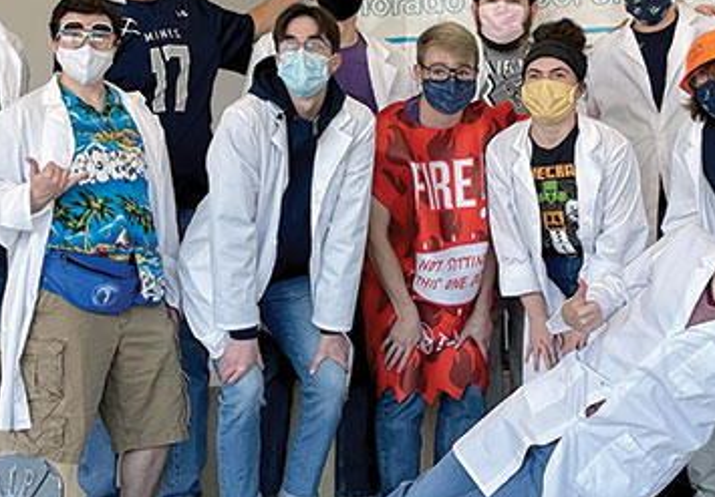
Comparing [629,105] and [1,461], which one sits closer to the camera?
[1,461]

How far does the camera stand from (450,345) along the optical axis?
4.41 metres

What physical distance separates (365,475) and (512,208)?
96 cm

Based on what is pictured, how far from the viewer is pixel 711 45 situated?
12.9ft

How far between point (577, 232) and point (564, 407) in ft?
2.89

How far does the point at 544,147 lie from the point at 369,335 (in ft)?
2.49

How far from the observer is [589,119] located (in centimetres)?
429

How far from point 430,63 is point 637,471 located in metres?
1.41

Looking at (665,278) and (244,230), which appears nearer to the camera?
(665,278)

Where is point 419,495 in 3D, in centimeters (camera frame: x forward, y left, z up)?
(357, -14, -56)

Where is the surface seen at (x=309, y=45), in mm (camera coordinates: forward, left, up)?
(4111, 125, 532)

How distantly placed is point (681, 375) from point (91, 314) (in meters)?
1.54

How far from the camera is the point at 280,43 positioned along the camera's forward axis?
4.16 meters

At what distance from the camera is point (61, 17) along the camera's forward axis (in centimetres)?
409

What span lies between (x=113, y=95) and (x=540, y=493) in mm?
1603

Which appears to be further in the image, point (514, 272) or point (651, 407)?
point (514, 272)

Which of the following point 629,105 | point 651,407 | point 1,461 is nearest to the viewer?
point 651,407

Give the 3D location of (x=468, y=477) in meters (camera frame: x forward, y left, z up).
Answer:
(3.53, -0.25, -0.52)

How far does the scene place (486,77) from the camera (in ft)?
16.0

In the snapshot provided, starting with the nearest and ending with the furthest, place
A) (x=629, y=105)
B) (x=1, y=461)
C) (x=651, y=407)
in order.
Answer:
(x=651, y=407)
(x=1, y=461)
(x=629, y=105)

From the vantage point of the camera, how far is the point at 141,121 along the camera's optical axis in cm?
420

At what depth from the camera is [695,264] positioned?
3.39 metres

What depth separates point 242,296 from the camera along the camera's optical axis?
4.12 m
